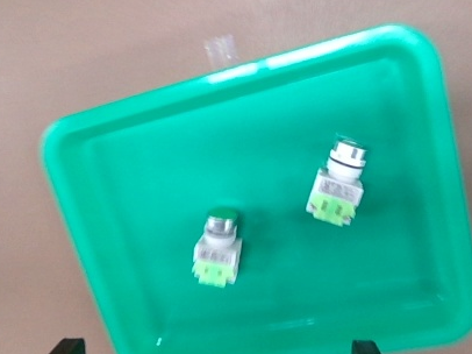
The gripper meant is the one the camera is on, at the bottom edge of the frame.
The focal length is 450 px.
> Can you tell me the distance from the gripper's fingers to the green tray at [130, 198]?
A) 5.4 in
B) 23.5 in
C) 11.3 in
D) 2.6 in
C
